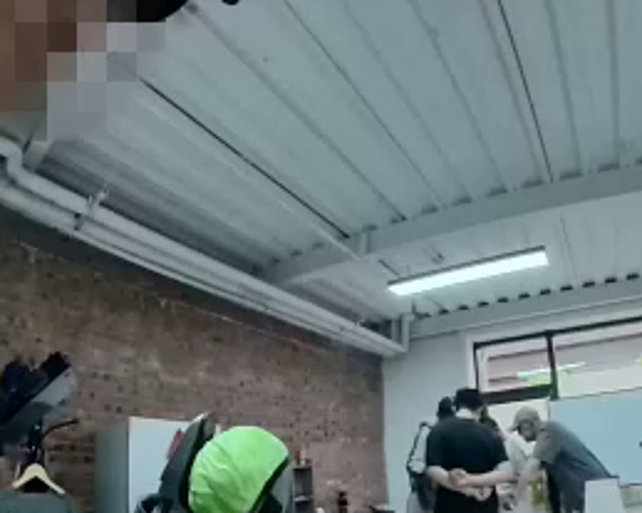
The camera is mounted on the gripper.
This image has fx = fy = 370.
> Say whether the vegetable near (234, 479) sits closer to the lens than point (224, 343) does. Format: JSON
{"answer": true}
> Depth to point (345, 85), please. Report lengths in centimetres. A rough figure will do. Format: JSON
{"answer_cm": 176}
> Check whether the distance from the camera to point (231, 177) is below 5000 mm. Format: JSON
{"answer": true}
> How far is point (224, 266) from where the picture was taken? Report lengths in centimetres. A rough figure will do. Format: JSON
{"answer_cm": 270}
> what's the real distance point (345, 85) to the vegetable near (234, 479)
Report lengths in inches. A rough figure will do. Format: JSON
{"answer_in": 69}
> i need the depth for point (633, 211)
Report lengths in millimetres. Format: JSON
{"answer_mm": 2034}
